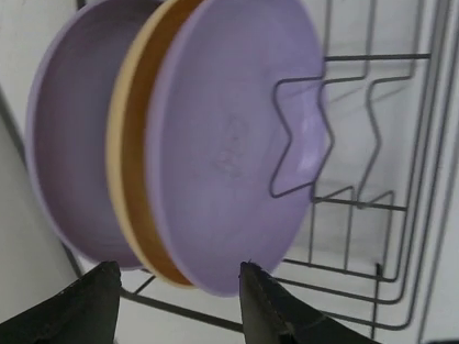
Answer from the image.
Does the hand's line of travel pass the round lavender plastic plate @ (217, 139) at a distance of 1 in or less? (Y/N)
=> N
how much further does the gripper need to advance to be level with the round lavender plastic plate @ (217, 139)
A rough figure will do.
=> 13 cm
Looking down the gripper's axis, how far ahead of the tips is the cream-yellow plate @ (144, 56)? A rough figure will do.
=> 11 cm
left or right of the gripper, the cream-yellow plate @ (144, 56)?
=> left
